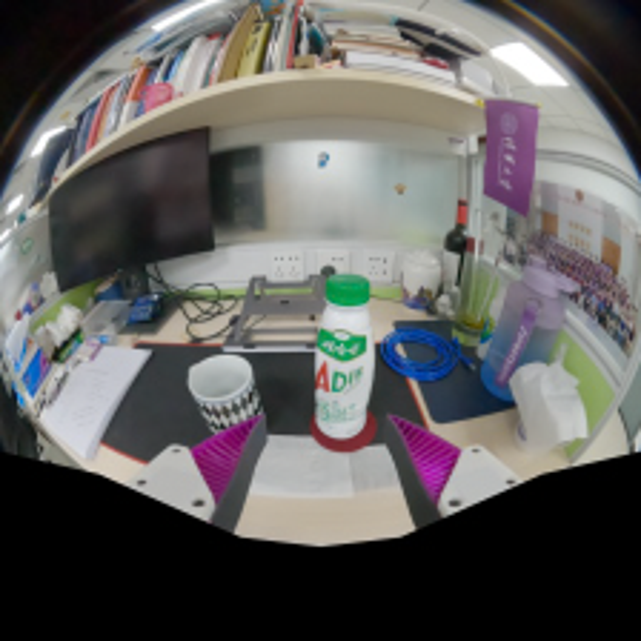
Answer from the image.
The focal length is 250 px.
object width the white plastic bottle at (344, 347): 6 cm
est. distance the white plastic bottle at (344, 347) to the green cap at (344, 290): 5 cm
